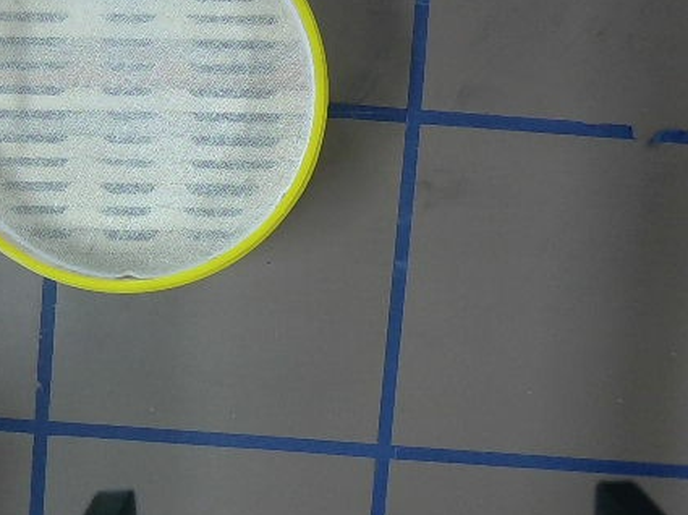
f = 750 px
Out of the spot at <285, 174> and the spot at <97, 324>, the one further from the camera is the spot at <97, 324>.
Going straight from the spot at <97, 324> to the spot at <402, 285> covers 217 mm.
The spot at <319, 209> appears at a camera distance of 524 mm.
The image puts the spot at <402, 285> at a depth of 533 mm.
